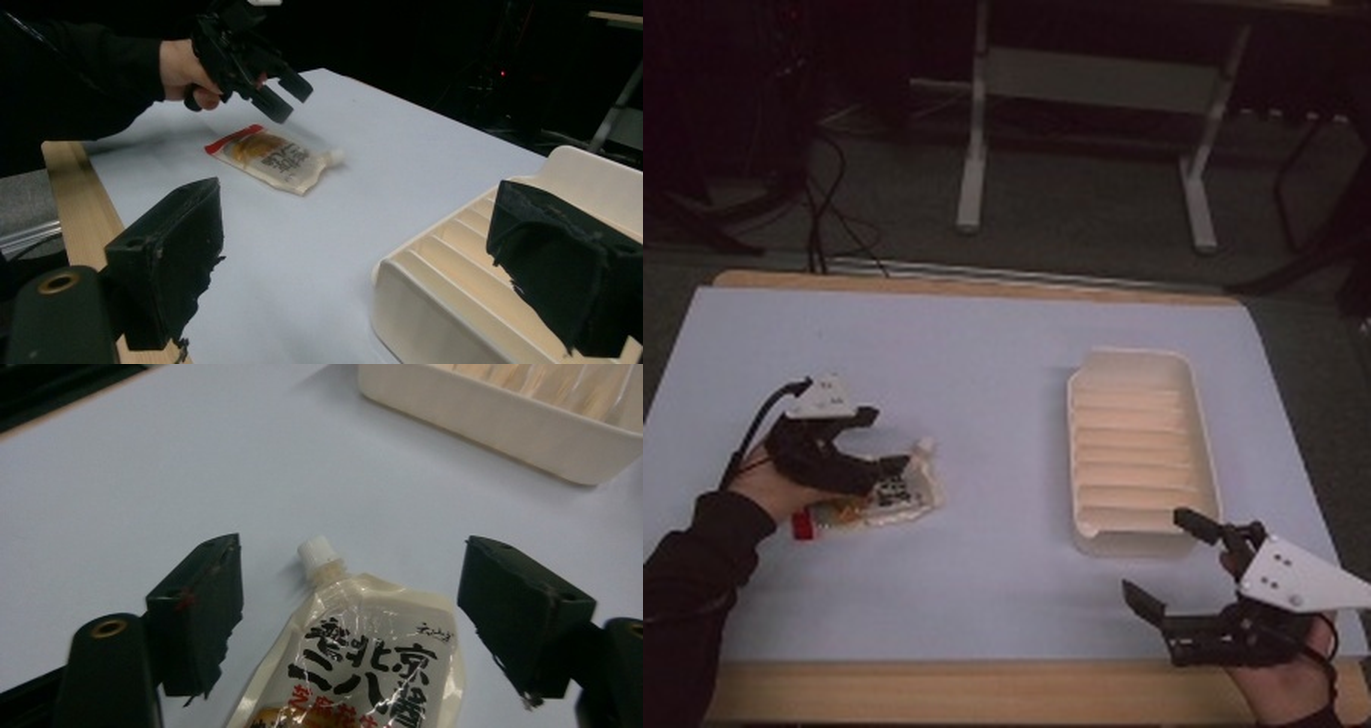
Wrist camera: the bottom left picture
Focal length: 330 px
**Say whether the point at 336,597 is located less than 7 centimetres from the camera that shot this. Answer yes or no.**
no

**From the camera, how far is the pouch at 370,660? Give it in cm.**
14.7 centimetres

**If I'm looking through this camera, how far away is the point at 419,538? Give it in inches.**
8.2 inches

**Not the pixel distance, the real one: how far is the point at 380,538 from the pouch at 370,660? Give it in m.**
0.084 metres

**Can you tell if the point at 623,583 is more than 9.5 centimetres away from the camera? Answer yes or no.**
yes

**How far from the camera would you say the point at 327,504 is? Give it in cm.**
22.3 centimetres

